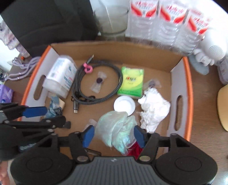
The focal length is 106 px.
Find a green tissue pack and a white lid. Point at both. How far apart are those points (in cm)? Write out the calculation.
Green tissue pack: pixel (131, 82), depth ~ 21.4 cm
White lid: pixel (124, 106), depth ~ 20.7 cm
Gap in the image plane ~ 5.1 cm
Depth gap = 21.4 - 20.7 = 0.7 cm
Straight-line distance = sqrt(gap in the image plane**2 + depth gap**2) = sqrt(5.1**2 + 0.7**2) = 5.1 cm
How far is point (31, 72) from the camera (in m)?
0.289
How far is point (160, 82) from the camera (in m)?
0.229
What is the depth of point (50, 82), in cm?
18.7
